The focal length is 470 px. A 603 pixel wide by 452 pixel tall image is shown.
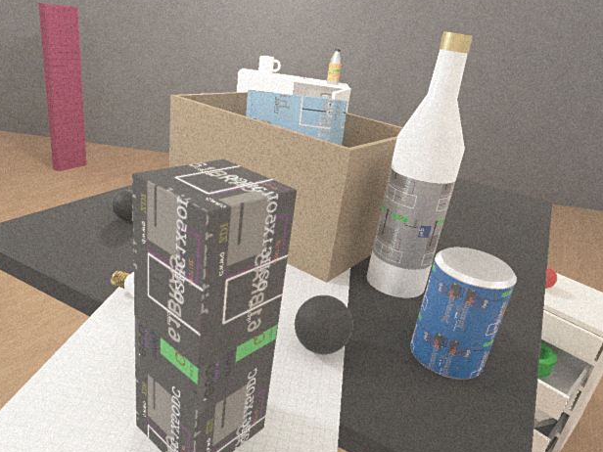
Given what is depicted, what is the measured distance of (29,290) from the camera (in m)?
1.87

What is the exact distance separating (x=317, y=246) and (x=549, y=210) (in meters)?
0.65

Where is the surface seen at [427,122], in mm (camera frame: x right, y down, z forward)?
(135, -111, 504)

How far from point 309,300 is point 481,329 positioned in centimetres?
15.8

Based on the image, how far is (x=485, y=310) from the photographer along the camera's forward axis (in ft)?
1.35

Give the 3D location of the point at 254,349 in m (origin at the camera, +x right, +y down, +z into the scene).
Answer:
(-0.032, 0.083, 0.312)

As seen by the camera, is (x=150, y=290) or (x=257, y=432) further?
(x=257, y=432)

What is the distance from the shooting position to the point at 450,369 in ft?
1.44

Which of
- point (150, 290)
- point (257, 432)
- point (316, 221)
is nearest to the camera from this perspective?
point (150, 290)

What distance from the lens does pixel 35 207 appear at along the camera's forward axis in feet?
8.36

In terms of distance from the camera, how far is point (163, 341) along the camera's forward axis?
0.960 feet

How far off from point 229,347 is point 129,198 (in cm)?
42.1

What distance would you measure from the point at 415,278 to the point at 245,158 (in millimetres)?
264

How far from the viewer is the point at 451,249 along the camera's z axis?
454 millimetres

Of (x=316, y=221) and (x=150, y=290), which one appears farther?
(x=316, y=221)

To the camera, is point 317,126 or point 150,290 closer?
point 150,290

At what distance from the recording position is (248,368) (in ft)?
1.03

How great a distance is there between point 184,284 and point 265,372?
0.360ft

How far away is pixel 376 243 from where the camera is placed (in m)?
0.58

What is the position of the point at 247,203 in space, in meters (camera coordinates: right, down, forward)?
(-0.029, -0.012, 0.254)

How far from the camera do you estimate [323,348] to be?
430 mm

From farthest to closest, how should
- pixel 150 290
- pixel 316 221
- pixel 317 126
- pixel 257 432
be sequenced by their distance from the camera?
pixel 317 126 → pixel 316 221 → pixel 257 432 → pixel 150 290

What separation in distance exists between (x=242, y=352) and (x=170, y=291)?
0.07m
